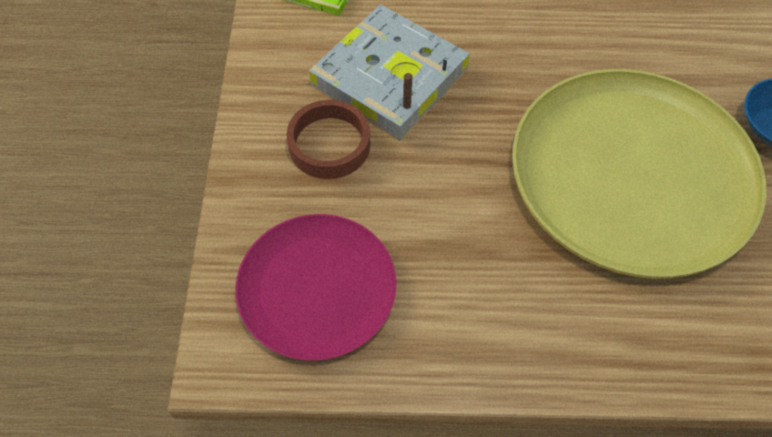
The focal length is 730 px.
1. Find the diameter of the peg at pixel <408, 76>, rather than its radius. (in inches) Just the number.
0.4
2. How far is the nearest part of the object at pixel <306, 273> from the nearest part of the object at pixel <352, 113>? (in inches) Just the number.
2.1
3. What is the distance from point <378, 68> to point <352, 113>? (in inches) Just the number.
2.6
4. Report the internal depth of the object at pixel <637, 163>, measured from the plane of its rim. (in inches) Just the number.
0.7
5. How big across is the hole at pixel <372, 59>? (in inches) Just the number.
0.6
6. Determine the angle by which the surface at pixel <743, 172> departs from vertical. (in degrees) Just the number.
61
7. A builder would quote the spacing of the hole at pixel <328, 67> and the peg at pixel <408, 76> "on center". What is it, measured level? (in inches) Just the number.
4.2
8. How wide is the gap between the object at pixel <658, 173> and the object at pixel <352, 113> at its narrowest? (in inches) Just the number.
6.1
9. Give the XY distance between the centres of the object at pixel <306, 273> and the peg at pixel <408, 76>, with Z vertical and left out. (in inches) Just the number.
9.1
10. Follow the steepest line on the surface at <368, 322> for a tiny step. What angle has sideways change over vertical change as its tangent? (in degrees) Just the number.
66
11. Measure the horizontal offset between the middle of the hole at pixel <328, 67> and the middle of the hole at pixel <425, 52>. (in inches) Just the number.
4.5
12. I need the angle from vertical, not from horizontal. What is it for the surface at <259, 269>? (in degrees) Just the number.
67
